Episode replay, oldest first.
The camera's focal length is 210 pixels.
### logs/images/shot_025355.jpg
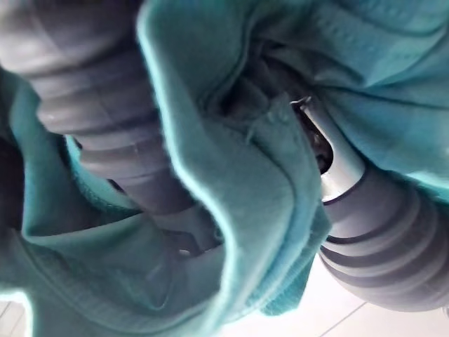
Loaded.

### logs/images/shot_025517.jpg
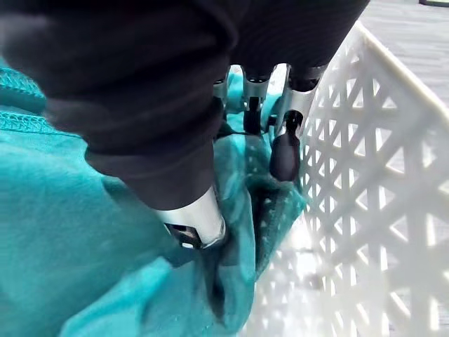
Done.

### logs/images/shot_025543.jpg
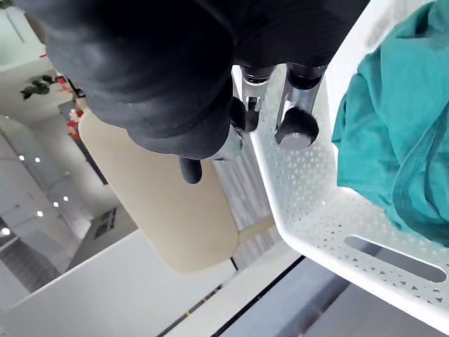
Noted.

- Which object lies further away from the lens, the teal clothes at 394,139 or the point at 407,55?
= teal clothes at 394,139
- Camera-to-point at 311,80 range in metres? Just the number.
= 0.101
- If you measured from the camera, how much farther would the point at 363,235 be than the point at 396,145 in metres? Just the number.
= 0.069
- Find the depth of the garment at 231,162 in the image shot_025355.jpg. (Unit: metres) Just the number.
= 0.048
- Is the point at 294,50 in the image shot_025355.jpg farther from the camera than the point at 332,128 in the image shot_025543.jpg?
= no
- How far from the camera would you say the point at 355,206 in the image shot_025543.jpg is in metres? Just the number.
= 0.296
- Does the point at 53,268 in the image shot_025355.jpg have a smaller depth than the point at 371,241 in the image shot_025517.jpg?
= yes
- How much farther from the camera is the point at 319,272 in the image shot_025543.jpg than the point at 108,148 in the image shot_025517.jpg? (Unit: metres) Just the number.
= 0.456
